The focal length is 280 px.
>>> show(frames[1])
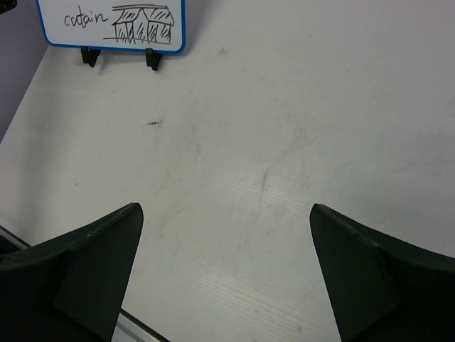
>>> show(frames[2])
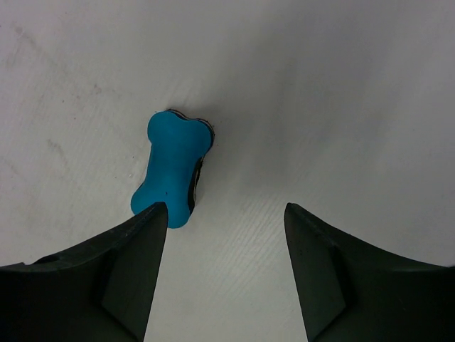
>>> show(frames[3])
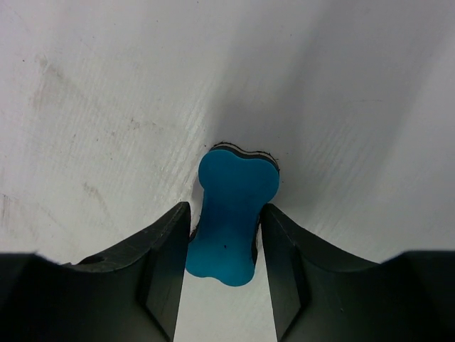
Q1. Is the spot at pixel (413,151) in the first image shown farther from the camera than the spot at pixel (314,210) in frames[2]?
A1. yes

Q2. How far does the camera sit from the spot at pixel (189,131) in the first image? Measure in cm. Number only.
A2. 45.1

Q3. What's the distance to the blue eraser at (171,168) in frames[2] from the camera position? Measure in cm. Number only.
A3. 16.8

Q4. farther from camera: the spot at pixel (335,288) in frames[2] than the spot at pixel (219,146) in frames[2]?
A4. no

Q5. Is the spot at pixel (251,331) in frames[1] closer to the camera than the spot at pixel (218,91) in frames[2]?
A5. no

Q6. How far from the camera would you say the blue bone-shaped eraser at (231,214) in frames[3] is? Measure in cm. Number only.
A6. 13.5

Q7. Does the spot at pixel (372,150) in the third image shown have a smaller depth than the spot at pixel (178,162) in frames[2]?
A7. yes

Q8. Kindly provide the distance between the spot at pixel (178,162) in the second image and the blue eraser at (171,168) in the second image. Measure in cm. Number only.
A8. 0.5

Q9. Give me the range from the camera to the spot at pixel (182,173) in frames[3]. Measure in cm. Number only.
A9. 15.4

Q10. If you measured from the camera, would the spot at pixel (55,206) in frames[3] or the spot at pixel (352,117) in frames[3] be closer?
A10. spot at pixel (352,117) in frames[3]

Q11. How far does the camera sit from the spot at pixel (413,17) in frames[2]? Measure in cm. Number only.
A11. 15.8

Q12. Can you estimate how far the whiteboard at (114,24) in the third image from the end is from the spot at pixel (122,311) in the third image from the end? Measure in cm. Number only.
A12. 48.4

